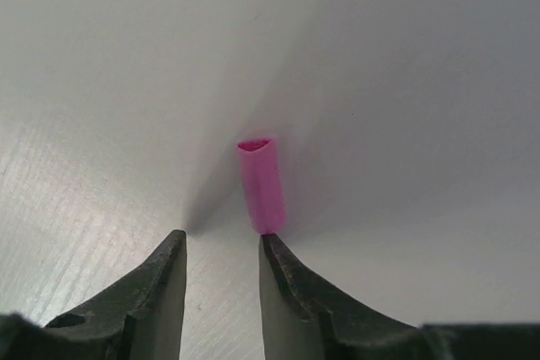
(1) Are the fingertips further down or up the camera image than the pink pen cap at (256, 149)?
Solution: down
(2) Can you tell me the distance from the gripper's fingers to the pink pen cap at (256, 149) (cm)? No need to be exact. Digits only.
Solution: 3
